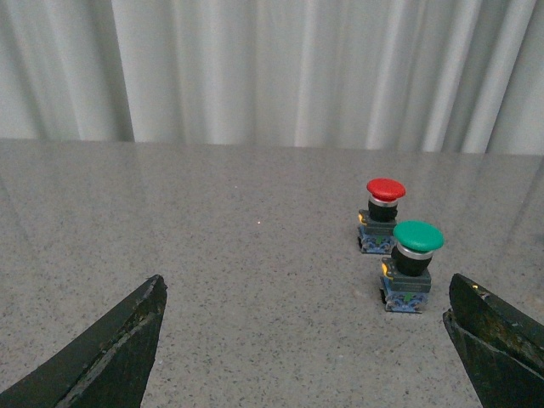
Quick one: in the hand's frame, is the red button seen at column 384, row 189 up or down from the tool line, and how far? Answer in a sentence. It's 82 millimeters down in the gripper's frame.
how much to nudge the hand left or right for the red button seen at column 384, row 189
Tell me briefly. Something like 104 millimeters right.
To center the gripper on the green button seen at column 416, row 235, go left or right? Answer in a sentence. I'm going with right.
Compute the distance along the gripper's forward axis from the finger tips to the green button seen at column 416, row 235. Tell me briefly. 141 millimeters in the pointing direction.
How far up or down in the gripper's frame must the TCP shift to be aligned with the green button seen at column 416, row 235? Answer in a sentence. Shift 81 millimeters down.
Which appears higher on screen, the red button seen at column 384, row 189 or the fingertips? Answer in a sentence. In the 2D image, the red button seen at column 384, row 189 appears higher than the fingertips.
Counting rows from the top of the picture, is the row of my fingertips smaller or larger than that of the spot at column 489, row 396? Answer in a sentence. The row number is smaller for the fingertips.
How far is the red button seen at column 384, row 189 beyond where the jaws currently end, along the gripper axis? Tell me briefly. Something like 224 millimeters.
